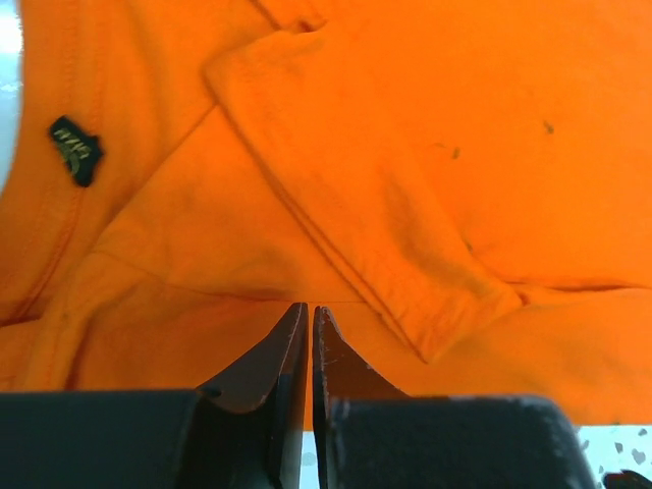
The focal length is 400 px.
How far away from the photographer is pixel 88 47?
126 millimetres

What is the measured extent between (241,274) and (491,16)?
0.539 ft

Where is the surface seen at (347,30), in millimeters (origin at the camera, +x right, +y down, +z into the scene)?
(6, -86, 157)

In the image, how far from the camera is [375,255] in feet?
0.590

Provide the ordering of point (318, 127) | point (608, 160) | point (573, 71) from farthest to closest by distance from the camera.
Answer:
1. point (608, 160)
2. point (573, 71)
3. point (318, 127)

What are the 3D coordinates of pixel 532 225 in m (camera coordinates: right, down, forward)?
(0.114, -0.013, 0.226)

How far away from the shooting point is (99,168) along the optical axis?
0.433ft

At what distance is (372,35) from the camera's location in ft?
0.532

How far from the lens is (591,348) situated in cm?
27.5

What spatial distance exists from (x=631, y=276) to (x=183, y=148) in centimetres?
29.8

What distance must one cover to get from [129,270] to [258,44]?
9.0 centimetres

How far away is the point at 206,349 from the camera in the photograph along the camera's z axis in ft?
0.499

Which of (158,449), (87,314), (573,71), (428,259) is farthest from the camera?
(573,71)

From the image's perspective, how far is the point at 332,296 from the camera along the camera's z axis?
0.180 m

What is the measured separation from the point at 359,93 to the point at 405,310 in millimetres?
101

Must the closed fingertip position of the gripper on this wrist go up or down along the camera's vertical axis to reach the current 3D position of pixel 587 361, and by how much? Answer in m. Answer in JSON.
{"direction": "down", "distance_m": 0.055}

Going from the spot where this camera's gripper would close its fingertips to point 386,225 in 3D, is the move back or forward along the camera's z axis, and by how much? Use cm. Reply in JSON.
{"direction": "forward", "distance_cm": 3.0}

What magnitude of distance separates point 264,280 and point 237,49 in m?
0.087

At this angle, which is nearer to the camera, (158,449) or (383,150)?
(158,449)

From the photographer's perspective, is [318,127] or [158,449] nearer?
[158,449]

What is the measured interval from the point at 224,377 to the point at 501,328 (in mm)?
195

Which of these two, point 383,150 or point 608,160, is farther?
point 608,160

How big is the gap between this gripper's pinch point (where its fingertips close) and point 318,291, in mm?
29

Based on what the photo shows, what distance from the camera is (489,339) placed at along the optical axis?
231mm

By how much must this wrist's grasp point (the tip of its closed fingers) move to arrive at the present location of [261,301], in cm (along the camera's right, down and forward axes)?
(-2.1, -0.2, 1.6)

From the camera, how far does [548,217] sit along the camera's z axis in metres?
0.229

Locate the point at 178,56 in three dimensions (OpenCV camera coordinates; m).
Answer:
(-0.053, -0.066, 0.135)
